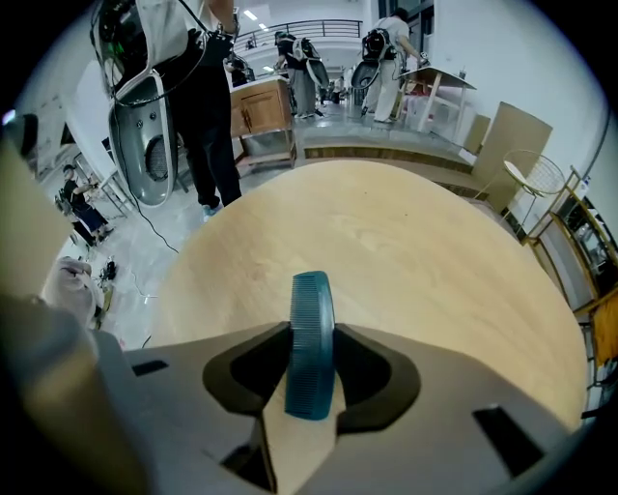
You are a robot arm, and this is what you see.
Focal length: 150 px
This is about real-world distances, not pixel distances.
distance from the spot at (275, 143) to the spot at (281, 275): 162.4 centimetres
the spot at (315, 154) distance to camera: 109.9 centimetres
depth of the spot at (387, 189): 18.8 centimetres
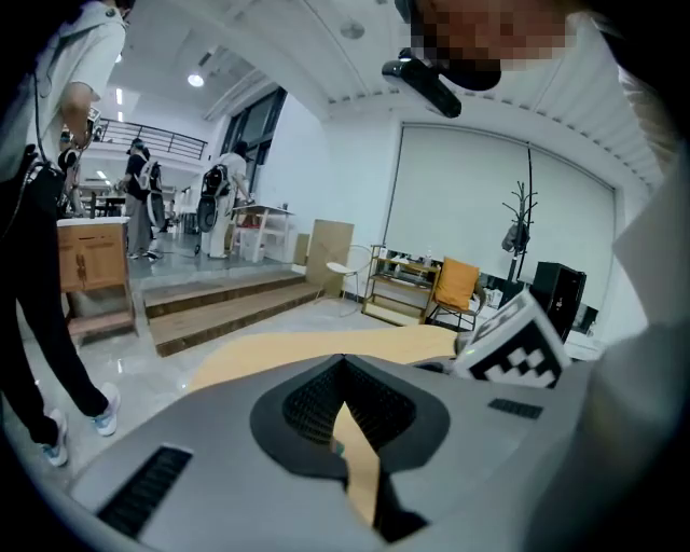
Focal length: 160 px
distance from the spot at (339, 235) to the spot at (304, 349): 182.4 centimetres
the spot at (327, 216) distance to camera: 215.5 centimetres
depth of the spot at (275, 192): 254.3 centimetres
